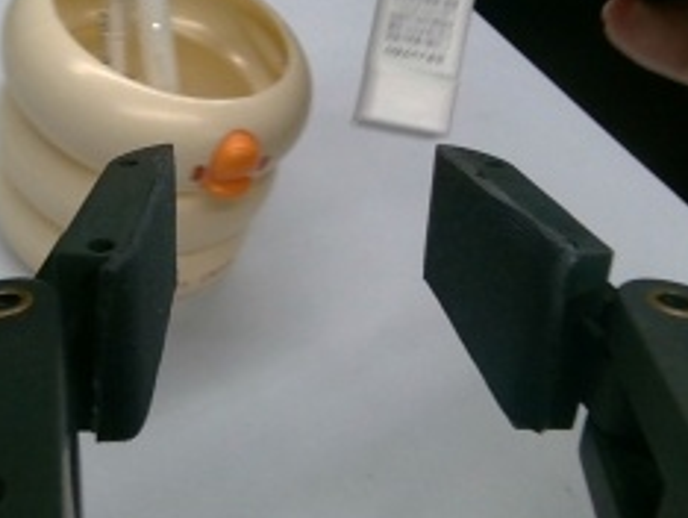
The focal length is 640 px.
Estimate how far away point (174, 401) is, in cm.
22.4
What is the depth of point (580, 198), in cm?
40.6
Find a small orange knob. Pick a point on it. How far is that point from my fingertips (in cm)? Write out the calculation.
Where the fingertips would meet: at (318, 202), depth ≈ 11.2 cm
Small orange knob: at (236, 163), depth ≈ 18.4 cm
Ahead = object depth - fingertip depth = 18.4 - 11.2 = 7.2 cm
Right of the fingertips ≈ -1.7 cm
Down from the fingertips ≈ -1.0 cm
Distance = √(ahead² + right² + down²) = √(7.2² + (-1.7)² + (-1.0)²) = 7.5 cm
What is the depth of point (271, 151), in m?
0.196
